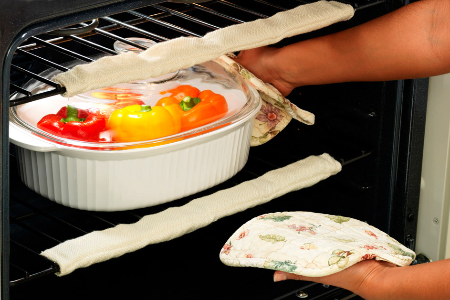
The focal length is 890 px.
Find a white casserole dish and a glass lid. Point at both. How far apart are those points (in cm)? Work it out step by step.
White casserole dish: pixel (137, 164), depth ≈ 101.3 cm
Glass lid: pixel (140, 110), depth ≈ 101.2 cm
Difference in the image plane ≈ 6.1 cm
Depth difference = 101.3 - 101.2 = 0.1 cm
Distance = √(difference in the image plane² + depth difference²) = √(6.1² + 0.1²) = 6.1 cm
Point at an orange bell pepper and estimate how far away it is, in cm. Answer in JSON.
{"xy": [196, 107], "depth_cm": 104.3}
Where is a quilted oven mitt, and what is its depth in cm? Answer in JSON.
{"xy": [309, 244], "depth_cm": 98.9}
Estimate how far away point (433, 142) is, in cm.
120.5
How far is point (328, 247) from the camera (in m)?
0.979
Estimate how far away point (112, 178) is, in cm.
101.5
